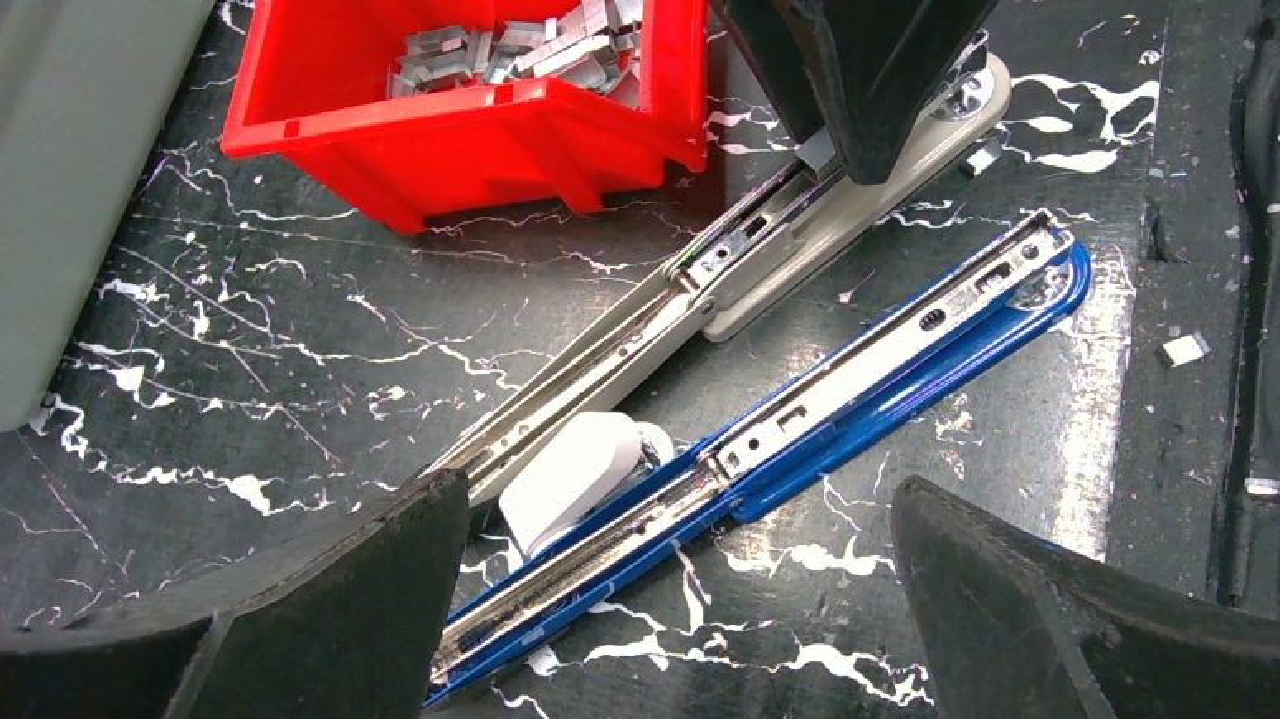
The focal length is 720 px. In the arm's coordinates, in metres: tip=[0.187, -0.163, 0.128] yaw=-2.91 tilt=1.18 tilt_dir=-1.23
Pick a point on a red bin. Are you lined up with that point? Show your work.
Red bin: pixel (475, 147)
Where the gripper would land, going straight down: (765, 540)
Gap right in the picture ≈ -0.097 m
Gap up in the picture ≈ 0.144 m
Picture right, in the arm's axes = (cos(yaw), sin(yaw)) = (cos(-2.91), sin(-2.91)) = (-0.973, -0.230)
Picture up, in the arm's axes = (-sin(yaw), cos(yaw)) = (0.230, -0.973)
Move = gap right × picture right + gap up × picture up = -0.097 × (-0.973, -0.230) + 0.144 × (0.230, -0.973) = (0.128, -0.118) m
Target = tip + move = (0.187, -0.163) + (0.128, -0.118) = (0.315, -0.281) m
Length of the move = √(0.128² + (-0.118)²) = 0.174 m
Lined up (within 0.02 m)? 0.174 ≥ 0.02, so no
